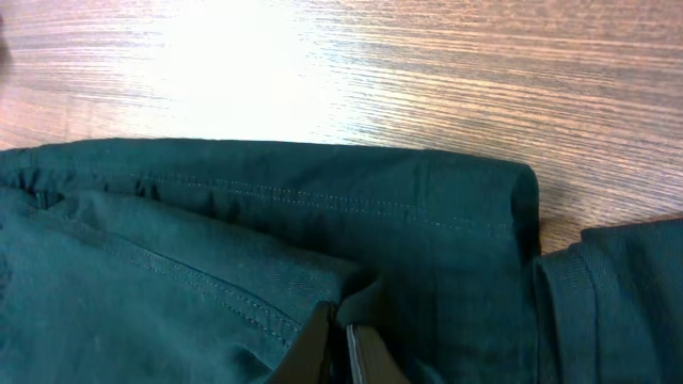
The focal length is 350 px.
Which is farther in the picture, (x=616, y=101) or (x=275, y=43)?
(x=275, y=43)

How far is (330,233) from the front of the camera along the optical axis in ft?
0.671

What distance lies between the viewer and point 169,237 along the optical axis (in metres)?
0.239

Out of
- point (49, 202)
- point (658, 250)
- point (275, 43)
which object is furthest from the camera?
point (49, 202)

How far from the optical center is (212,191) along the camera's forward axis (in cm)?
23.8

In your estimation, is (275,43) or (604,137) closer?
(604,137)

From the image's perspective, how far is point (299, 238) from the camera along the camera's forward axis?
8.43 inches

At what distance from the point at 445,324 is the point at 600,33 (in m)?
0.156

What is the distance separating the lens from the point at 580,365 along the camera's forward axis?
5.95 inches

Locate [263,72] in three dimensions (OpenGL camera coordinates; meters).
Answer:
(-0.051, 0.080, -0.233)

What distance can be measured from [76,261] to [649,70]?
0.406m

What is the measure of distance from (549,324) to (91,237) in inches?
12.95

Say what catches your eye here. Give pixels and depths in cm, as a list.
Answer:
- table (245,53): 23.9 cm

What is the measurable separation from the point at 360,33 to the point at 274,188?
0.351 ft

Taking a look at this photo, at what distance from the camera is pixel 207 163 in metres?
0.242

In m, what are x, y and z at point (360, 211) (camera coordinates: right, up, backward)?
(0.012, -0.012, -0.196)

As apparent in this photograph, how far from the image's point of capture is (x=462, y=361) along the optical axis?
0.562 ft

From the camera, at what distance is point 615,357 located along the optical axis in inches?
5.79
